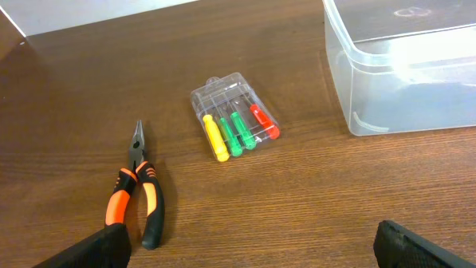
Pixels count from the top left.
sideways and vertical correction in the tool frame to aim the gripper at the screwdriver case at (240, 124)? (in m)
Left: 0.015 m / down: 0.033 m
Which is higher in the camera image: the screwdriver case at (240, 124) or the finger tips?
The screwdriver case at (240, 124)
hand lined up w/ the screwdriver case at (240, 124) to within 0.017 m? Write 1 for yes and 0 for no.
0
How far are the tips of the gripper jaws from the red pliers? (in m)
Approx. 0.198 m
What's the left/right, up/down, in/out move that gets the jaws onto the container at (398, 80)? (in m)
Right: 0.108 m / up: 0.030 m / forward: 0.124 m
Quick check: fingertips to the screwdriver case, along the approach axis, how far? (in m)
Approx. 0.192 m
